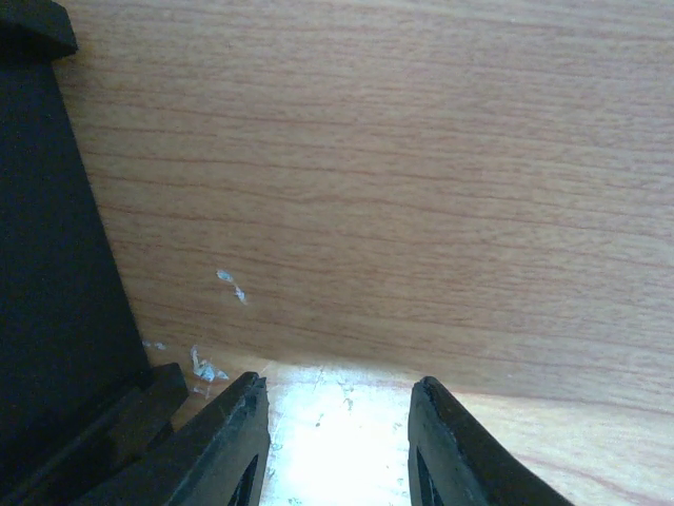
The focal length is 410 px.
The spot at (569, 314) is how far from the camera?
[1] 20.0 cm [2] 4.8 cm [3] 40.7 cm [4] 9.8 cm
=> [4]
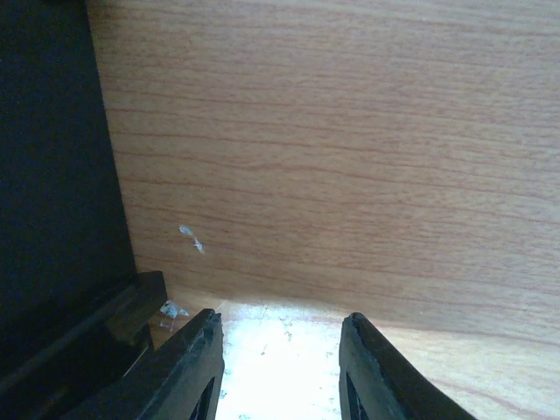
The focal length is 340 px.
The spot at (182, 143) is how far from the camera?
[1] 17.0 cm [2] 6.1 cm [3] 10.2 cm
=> [3]
